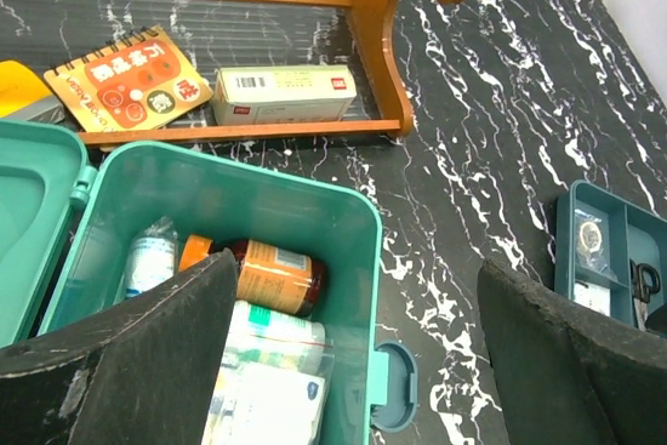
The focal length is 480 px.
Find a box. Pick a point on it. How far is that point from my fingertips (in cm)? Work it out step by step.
Where the fingertips would meet: at (354, 268), depth ~ 14.9 cm
Box: at (275, 95), depth ~ 38.4 cm
Forward = object depth - fingertip depth = 38.4 - 14.9 = 23.5 cm
Right of the fingertips ~ -6.6 cm
Down from the fingertips ~ -11.0 cm
Straight-line distance = sqrt(forward**2 + right**2 + down**2) = sqrt(23.5**2 + (-6.6)**2 + (-11.0)**2) = 26.8 cm
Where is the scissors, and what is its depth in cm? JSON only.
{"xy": [644, 278], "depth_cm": 52.5}
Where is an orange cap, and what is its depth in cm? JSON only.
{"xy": [197, 246], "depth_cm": 32.7}
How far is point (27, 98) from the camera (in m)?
0.344
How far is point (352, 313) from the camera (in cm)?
28.7
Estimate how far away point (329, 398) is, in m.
0.285
